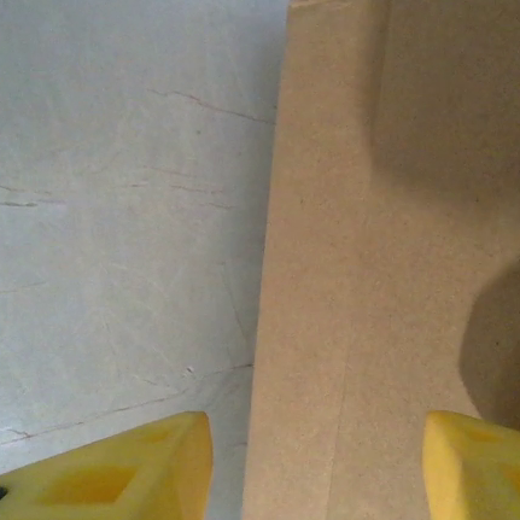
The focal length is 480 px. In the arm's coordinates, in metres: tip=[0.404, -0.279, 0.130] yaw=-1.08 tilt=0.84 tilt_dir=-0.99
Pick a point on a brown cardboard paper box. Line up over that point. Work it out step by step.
Brown cardboard paper box: at (486, 237)
Spot straight below the gripper: (81, 286)
Error right in the picture ~ 0.027 m
Error up in the picture ~ 0.039 m
Picture right, in the arm's axes = (cos(yaw), sin(yaw)) = (cos(-1.08), sin(-1.08)) = (0.471, -0.882)
Picture up, in the arm's axes = (-sin(yaw), cos(yaw)) = (0.882, 0.471)
Move = error right * picture right + error up * picture up = 0.027 * (0.471, -0.882) + 0.039 * (0.882, 0.471) = (0.047, -0.005) m
New position = tip + move = (0.404, -0.279) + (0.047, -0.005) = (0.451, -0.284) m
Distance to move = sqrt(0.047**2 + (-0.005)**2) = 0.047 m
Lined up already (within 0.02 m)? 0.047 >= 0.02, so no
